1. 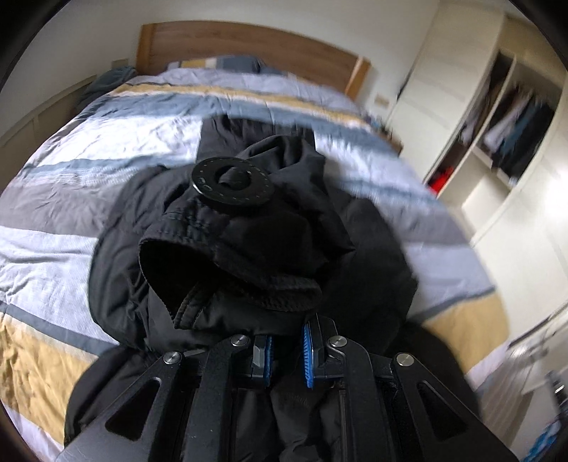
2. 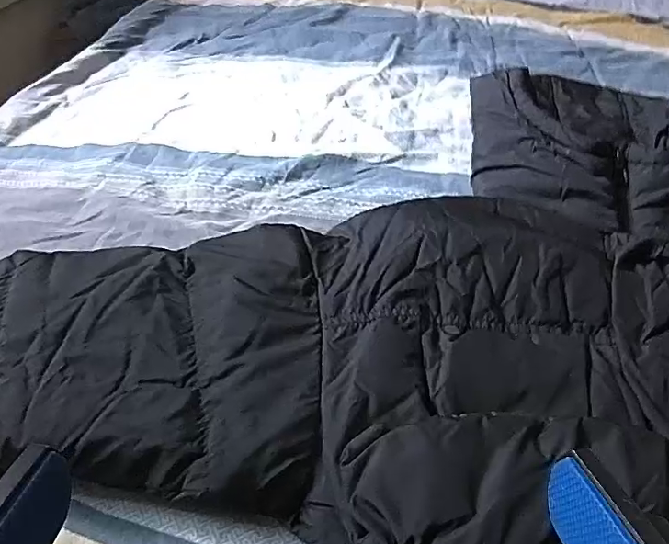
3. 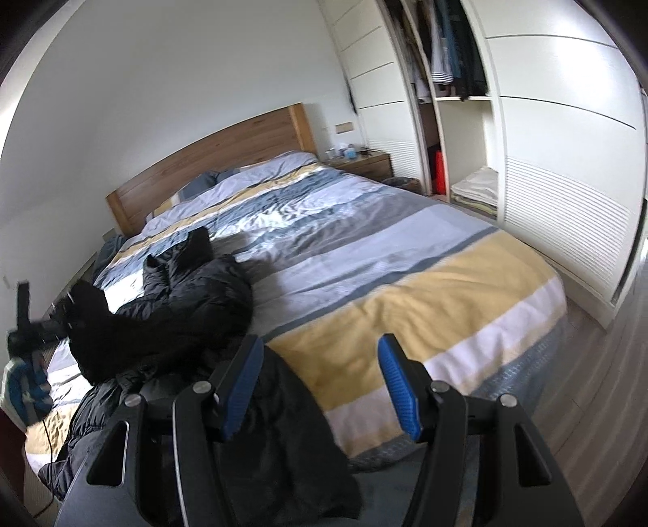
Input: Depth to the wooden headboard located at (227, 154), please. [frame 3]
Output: ~174.1 cm.
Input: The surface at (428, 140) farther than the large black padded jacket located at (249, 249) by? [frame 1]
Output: ~133.1 cm.
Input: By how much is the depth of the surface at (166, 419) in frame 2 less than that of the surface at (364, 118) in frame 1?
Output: 140.6 cm.
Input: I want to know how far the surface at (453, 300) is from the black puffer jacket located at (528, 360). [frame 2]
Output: ~6.9 cm.
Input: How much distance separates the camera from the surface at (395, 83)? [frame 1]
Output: ~152.1 cm.
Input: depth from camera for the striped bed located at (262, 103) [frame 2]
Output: ~73.5 cm.
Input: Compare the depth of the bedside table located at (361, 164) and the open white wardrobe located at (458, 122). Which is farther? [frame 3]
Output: The bedside table.
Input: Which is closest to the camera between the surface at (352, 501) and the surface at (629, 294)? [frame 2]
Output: The surface at (352, 501).
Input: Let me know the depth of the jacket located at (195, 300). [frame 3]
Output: ~43.9 cm.
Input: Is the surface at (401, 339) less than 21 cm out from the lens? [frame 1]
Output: No.
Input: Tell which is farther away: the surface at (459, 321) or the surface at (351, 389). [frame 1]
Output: The surface at (459, 321).
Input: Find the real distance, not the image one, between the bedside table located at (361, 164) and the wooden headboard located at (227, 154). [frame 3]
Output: ~107.5 cm.
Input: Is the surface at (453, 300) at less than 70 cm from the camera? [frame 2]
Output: Yes.
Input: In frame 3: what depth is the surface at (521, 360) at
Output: ~26.5 cm.
